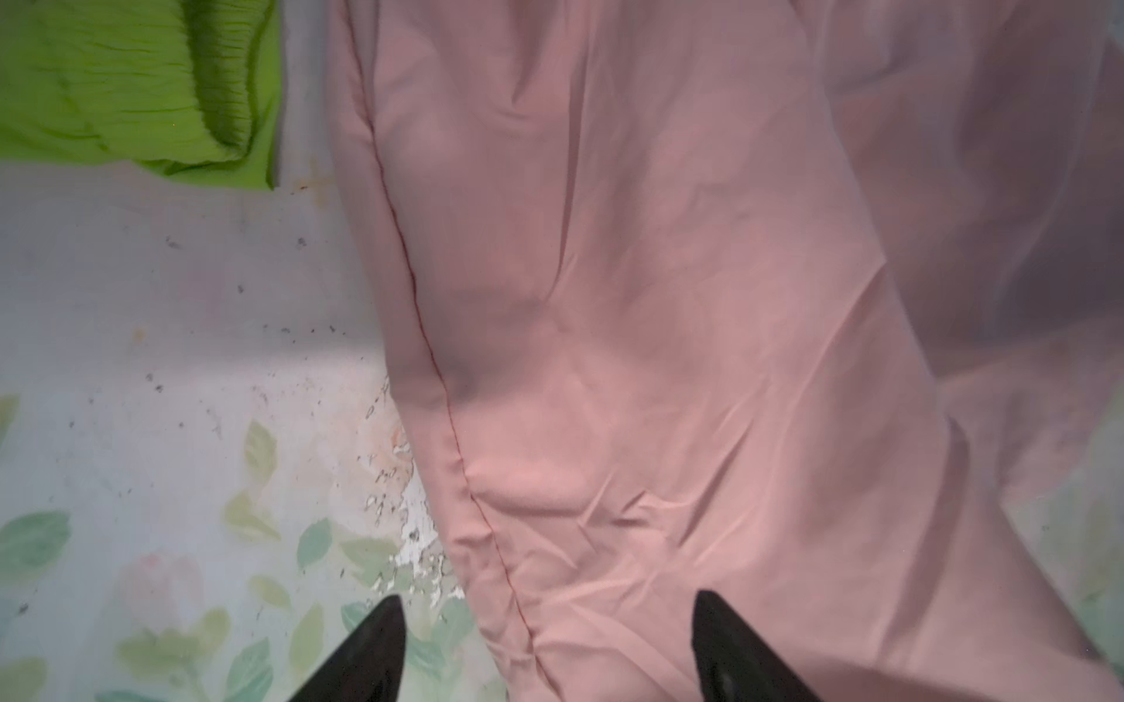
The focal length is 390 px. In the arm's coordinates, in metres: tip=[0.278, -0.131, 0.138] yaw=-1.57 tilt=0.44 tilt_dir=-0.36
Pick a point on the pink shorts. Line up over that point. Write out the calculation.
Pink shorts: pixel (670, 304)
Spot straight below the gripper: (508, 478)
Gap right in the picture ~ 0.067 m
Gap up in the picture ~ 0.078 m
Picture right, in the arm's axes = (cos(yaw), sin(yaw)) = (cos(-1.57), sin(-1.57)) = (0.001, -1.000)
Picture up, in the arm's axes = (-sin(yaw), cos(yaw)) = (1.000, 0.001)
Move = gap right * picture right + gap up * picture up = 0.067 * (0.001, -1.000) + 0.078 * (1.000, 0.001) = (0.078, -0.067) m
Target = tip + move = (0.278, -0.131) + (0.078, -0.067) = (0.356, -0.198) m
Length of the move = sqrt(0.078**2 + (-0.067)**2) = 0.103 m
Lined up before moving (within 0.02 m)? 0.103 >= 0.02, so no
